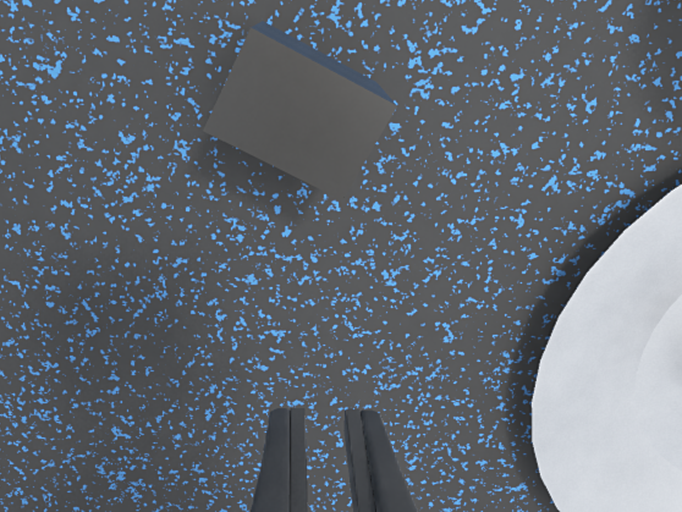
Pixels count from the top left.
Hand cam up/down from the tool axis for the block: up
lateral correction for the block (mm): left by 3
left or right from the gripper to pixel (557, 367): right
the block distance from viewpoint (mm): 161
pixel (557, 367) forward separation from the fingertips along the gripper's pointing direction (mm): 115
